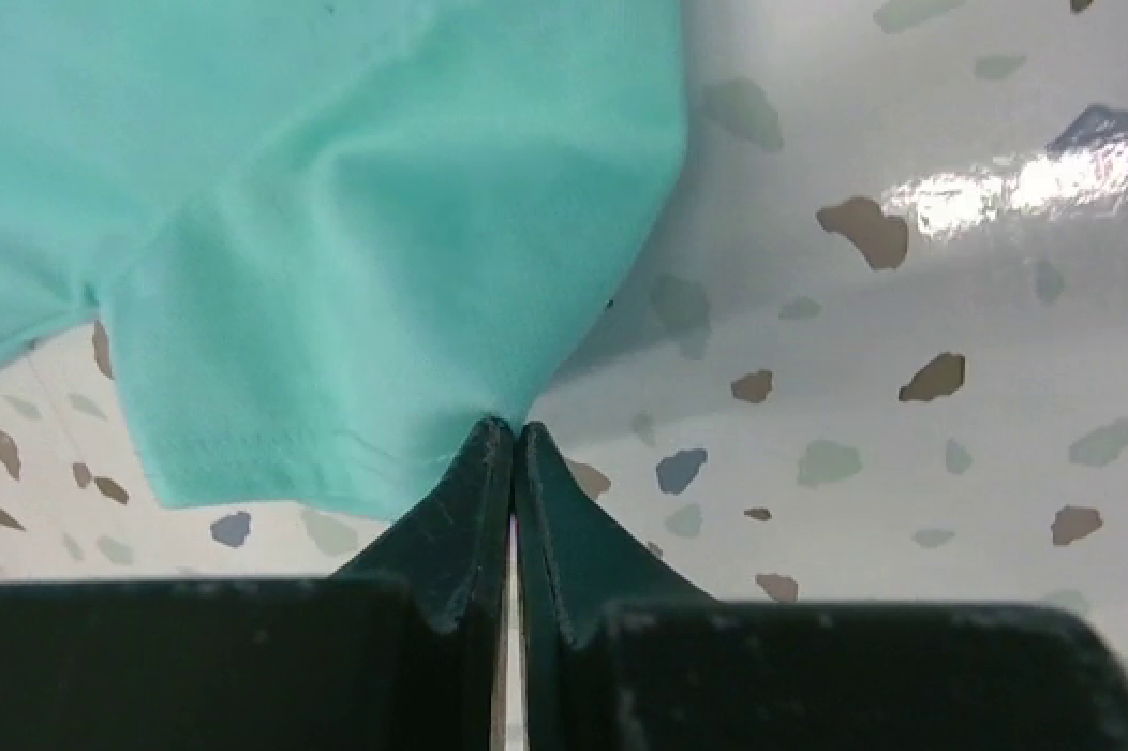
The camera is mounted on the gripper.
To grasp the sleeve at [382, 282], the gripper must open about 8 cm.
The sleeve at [382, 282] appears at a camera distance of 19 cm.
The teal fabric at [305, 95] is at a depth of 20 cm.
